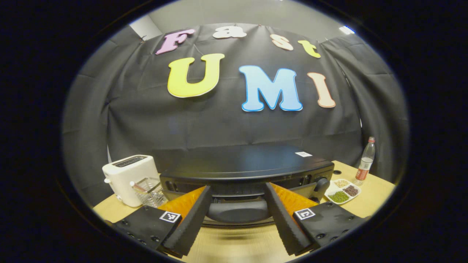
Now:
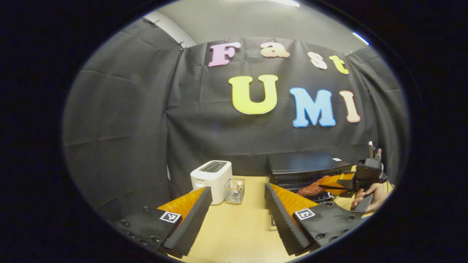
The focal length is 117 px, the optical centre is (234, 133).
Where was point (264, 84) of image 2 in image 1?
[206, 63]
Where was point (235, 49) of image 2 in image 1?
[188, 35]
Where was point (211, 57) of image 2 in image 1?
[162, 45]
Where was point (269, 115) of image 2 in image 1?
[210, 98]
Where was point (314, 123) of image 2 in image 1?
[272, 107]
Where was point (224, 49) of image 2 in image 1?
[176, 37]
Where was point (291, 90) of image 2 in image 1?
[240, 68]
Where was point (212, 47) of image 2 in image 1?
[166, 36]
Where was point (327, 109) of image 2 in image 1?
[289, 90]
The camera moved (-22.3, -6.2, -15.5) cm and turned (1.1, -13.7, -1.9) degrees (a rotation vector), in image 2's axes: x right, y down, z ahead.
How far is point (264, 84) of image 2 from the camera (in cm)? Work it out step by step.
In image 1: (206, 63)
Lens distortion: too large to triangulate
Depth ≈ 76.5 cm
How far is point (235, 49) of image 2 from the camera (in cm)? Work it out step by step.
In image 1: (188, 35)
Lens distortion: too large to triangulate
Depth ≈ 79.9 cm
